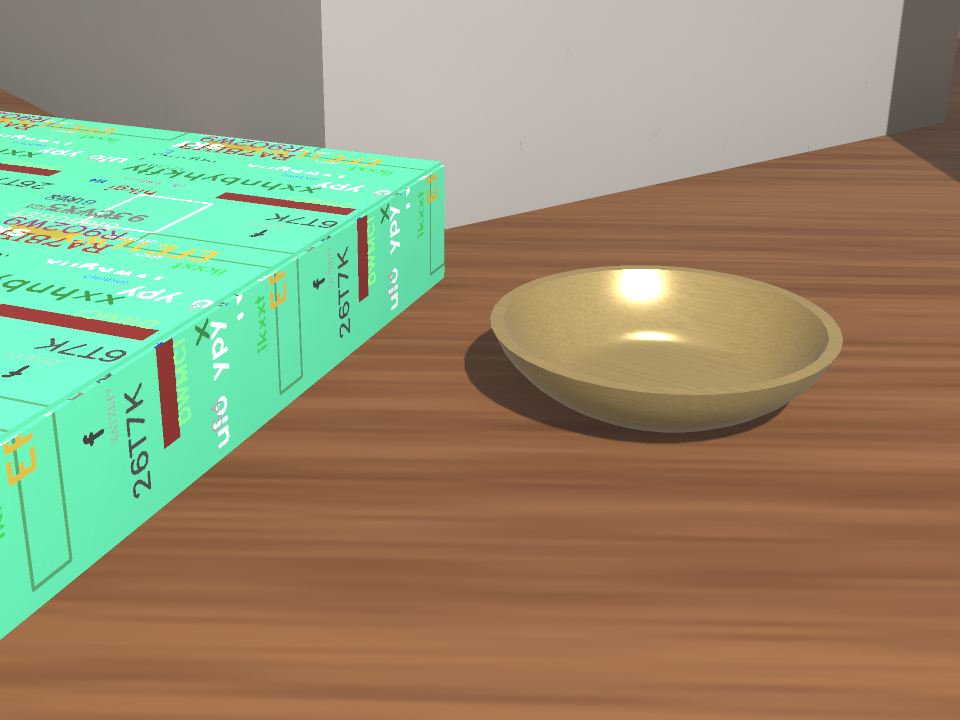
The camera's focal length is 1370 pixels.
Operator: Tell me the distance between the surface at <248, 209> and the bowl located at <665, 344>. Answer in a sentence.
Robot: The bowl located at <665, 344> lies at a distance from the surface at <248, 209> of about 10.6 centimetres.
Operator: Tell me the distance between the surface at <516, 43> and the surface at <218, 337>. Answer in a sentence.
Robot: The surface at <218, 337> lies at a distance from the surface at <516, 43> of about 18.5 centimetres.
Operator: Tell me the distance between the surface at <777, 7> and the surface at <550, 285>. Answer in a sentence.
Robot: The surface at <550, 285> lies at a distance from the surface at <777, 7> of about 21.0 centimetres.
